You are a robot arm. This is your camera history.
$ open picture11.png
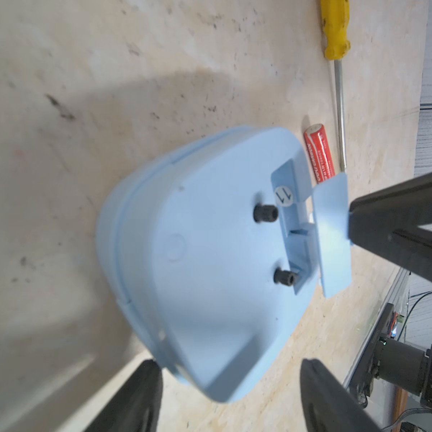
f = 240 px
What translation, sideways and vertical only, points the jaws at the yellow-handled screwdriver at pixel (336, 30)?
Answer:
right 76 mm; up 127 mm
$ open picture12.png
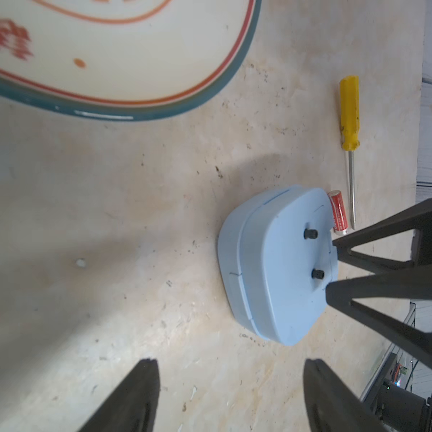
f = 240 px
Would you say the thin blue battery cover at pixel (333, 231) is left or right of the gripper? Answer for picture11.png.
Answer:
right
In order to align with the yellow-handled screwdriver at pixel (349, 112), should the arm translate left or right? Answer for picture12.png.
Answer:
right
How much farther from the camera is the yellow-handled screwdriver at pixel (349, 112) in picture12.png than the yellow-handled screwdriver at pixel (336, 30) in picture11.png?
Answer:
85 mm
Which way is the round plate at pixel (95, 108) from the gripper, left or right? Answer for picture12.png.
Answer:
left
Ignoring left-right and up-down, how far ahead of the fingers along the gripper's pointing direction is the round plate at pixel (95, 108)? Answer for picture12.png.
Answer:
approx. 31 mm
